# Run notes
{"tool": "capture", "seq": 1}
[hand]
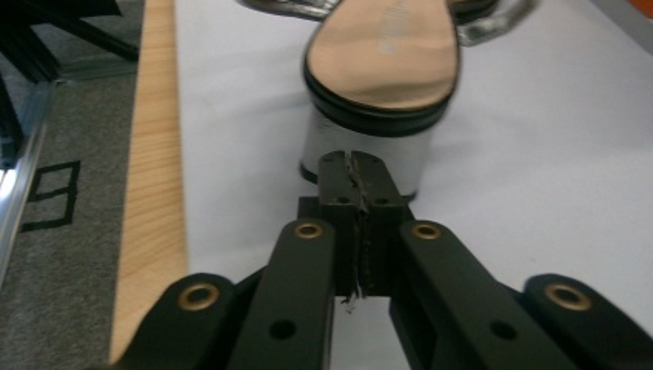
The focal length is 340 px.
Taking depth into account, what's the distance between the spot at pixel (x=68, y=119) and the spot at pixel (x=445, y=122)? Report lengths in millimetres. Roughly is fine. 1202mm or so.
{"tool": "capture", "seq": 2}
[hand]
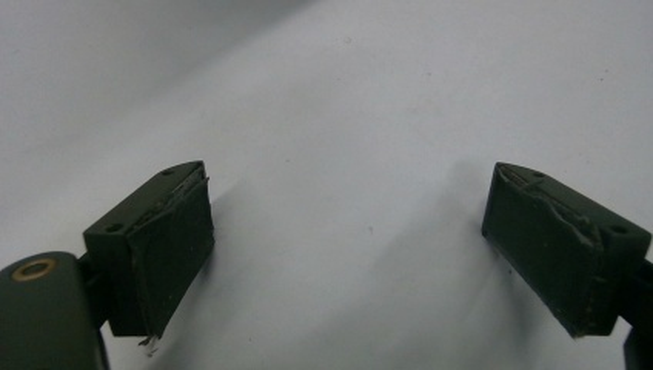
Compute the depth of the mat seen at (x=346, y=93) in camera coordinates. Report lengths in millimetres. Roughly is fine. Looks like 124mm.
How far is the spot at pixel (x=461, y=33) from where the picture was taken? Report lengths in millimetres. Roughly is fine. 138mm from the camera.
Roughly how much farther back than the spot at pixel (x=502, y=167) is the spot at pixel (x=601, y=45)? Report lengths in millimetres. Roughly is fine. The gap is 51mm.
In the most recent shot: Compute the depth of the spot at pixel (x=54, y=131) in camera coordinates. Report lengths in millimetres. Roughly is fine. Looks like 115mm.
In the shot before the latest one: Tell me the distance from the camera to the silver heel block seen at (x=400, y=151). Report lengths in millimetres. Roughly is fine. Roughly 103mm from the viewpoint.
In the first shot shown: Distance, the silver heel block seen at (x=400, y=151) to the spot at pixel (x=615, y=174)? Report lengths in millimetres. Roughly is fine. ~117mm
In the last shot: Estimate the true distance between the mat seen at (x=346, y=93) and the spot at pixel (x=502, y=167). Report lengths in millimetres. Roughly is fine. Looks like 62mm.
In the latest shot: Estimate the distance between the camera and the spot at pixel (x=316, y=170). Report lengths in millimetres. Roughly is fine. Around 111mm.
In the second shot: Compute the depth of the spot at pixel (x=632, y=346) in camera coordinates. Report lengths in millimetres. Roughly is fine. 60mm or so.
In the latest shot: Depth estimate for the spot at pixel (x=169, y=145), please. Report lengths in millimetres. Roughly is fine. Close to 114mm.
